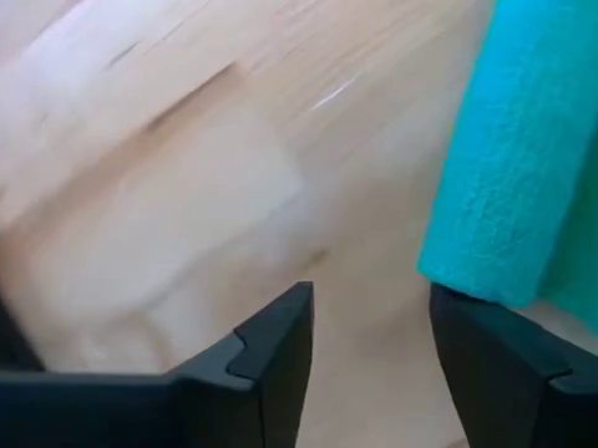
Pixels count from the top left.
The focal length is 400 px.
**Next: depth of pixel (111, 209) minus depth of pixel (491, 401). In inches, please.**
2.6 inches

**How much more depth does pixel (379, 341) have than pixel (505, 20) in inches?**
1.2 inches

**I want the one farther from the camera, pixel (75, 196) or the bandage @ (564, 162).**
Pixel (75, 196)

**What depth would a depth sensor at the camera report for pixel (547, 270) in inches?**
4.2 inches

**What depth would a depth sensor at the camera report for pixel (593, 303) in inches?**
4.1 inches

